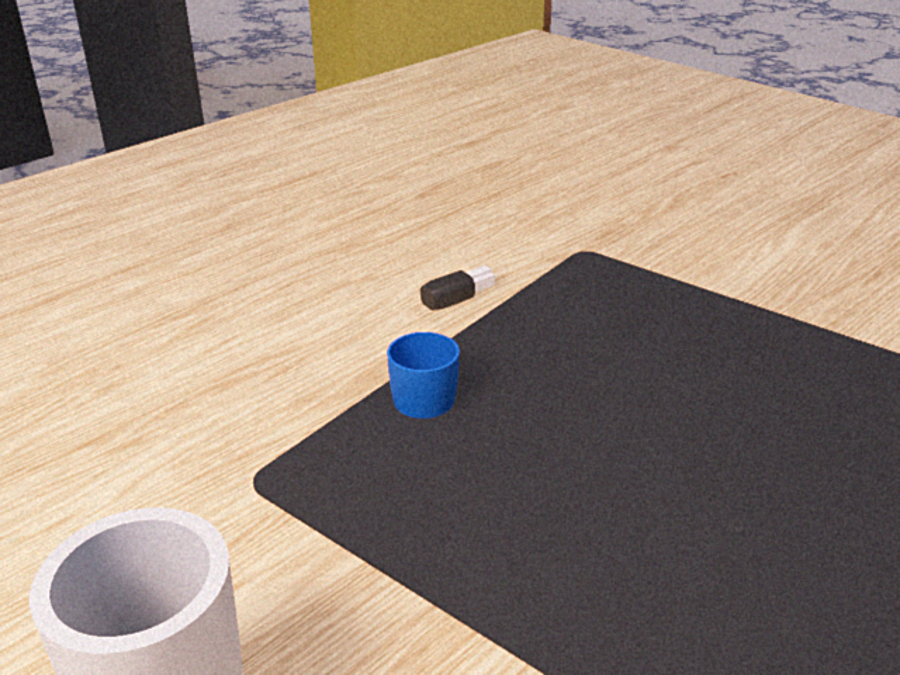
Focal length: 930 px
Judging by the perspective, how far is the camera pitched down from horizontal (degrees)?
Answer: 33
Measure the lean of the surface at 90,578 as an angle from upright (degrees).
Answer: 2
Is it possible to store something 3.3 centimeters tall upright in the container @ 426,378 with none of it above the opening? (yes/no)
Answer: no
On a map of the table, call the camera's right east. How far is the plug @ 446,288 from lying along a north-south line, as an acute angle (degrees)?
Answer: 54
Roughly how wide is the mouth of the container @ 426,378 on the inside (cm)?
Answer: 3.0
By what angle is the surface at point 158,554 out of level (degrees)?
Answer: 88
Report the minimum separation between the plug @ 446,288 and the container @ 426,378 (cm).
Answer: 6.4
